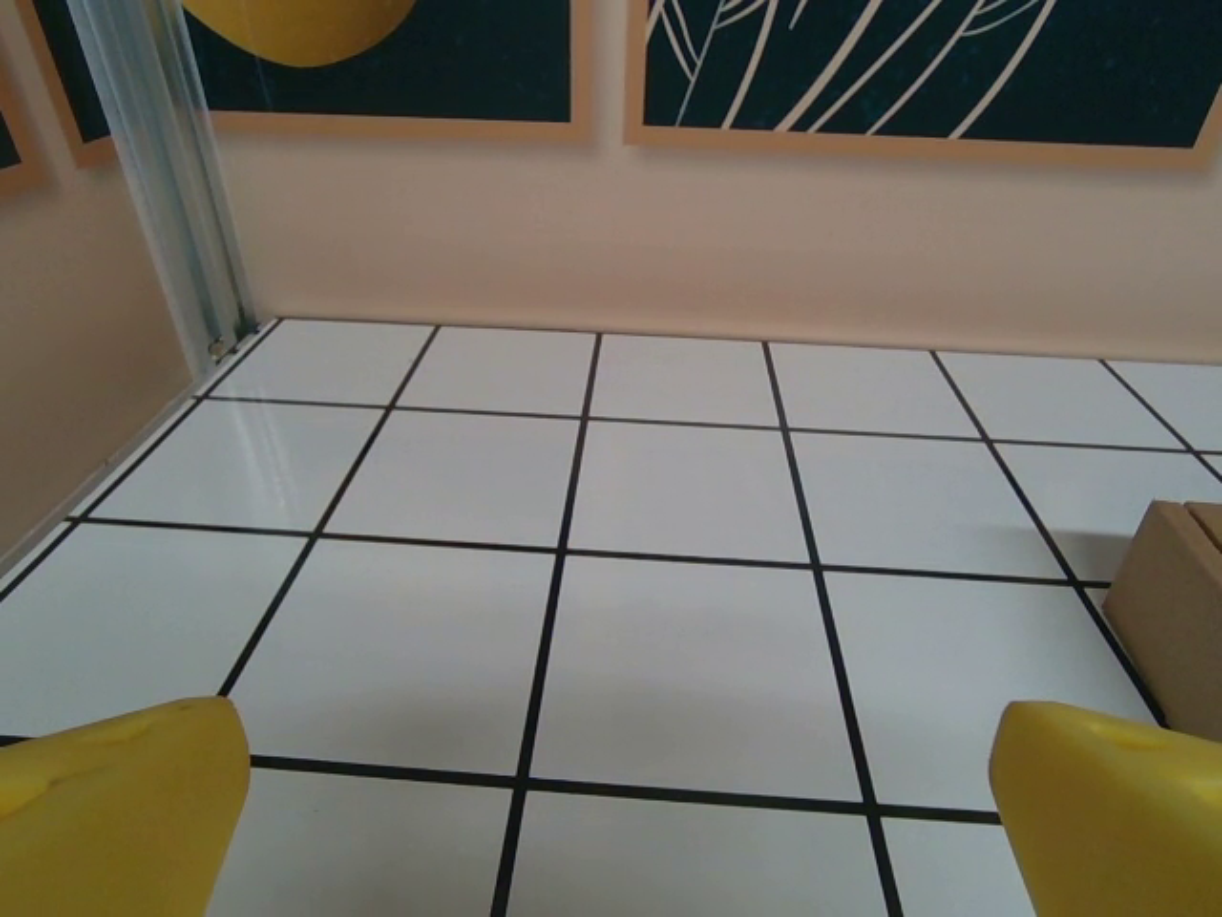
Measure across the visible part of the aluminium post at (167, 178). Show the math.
Physical size ≈ 5.1 cm
Opposite edges: (131, 191), (216, 162)
Size in the image = sqrt((216 - 131)^2 + (191 - 162)^2) = 90 px
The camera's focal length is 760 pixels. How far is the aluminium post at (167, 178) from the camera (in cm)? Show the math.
Distance = focal length * physical size / size in the image = 760 * 5.1 / 90 = 43.1 cm
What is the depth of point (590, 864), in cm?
19.7
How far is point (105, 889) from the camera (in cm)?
7.0
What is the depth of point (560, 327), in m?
0.502
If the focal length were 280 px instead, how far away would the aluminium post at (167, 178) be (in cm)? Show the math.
Distance = focal length * physical size / size in the image = 280 * 5.1 / 90 = 15.9 cm
